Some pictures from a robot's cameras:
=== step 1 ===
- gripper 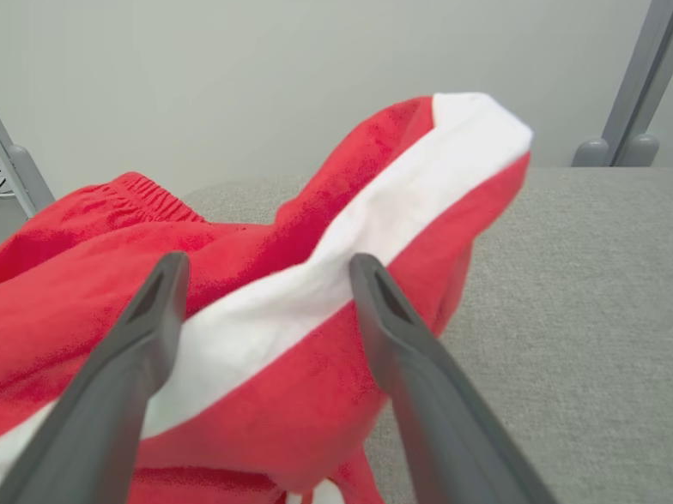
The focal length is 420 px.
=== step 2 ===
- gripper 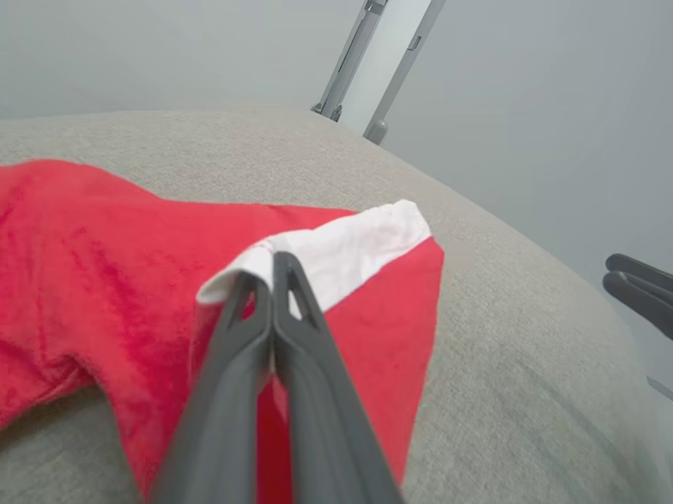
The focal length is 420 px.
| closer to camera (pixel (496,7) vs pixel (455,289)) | pixel (455,289) |
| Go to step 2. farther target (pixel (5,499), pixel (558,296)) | pixel (558,296) |
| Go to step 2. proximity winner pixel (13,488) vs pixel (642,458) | pixel (13,488) |
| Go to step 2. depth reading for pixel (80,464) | 0.119 metres |
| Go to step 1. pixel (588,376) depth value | 0.215 metres |
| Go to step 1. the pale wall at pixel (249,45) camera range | 0.570 metres |
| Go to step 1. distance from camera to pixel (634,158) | 0.644 metres |
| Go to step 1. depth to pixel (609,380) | 0.213 metres |
